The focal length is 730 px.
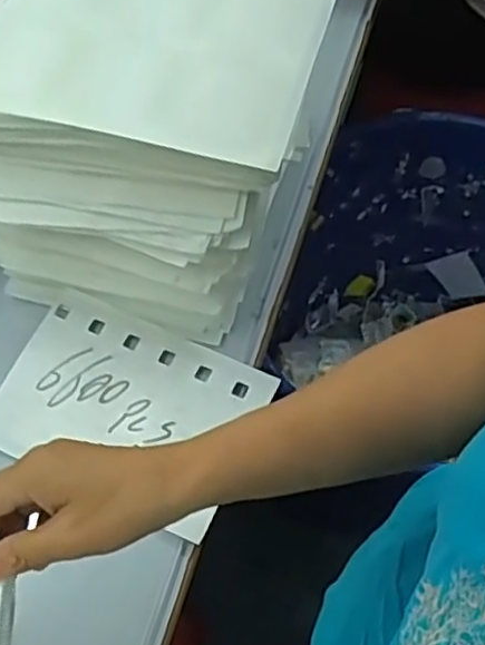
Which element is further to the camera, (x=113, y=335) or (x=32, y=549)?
(x=113, y=335)

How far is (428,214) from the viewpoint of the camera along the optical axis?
3.948 ft

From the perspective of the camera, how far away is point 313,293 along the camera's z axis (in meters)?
1.338

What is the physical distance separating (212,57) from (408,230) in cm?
69.3

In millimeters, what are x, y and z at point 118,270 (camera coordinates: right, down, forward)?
(-108, -44, 637)

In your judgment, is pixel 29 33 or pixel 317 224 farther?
pixel 317 224

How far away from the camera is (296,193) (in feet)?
2.502

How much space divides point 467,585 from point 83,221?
421 millimetres

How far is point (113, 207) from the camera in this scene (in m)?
0.602

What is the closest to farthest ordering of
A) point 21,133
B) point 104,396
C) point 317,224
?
point 21,133
point 104,396
point 317,224

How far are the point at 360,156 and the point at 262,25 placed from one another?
50.5 cm

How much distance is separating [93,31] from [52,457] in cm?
39.3

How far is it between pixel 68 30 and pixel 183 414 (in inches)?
13.08

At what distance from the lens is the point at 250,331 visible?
0.699 metres

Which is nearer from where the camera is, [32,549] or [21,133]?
[32,549]

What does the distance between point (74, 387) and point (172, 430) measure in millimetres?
99

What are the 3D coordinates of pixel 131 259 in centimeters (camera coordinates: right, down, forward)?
(-9.4, -5.2, 62.1)

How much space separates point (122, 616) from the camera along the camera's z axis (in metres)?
0.561

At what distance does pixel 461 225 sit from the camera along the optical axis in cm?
120.0

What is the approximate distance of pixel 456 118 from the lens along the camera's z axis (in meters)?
1.074

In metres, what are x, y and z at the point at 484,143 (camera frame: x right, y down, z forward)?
(0.334, -0.245, 1.085)

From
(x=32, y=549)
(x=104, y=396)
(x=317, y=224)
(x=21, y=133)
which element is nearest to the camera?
(x=32, y=549)

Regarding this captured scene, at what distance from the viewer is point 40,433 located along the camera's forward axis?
62.8cm
